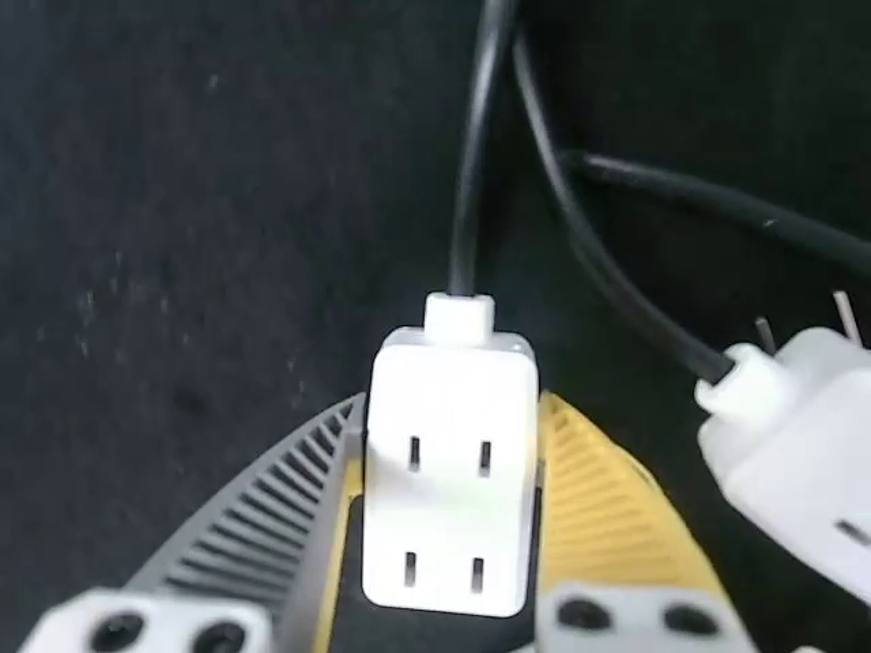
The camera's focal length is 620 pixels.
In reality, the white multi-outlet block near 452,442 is 2.8 cm wide.
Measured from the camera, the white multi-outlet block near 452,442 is 10.2 cm away.
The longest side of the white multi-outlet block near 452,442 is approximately 5.3 cm.
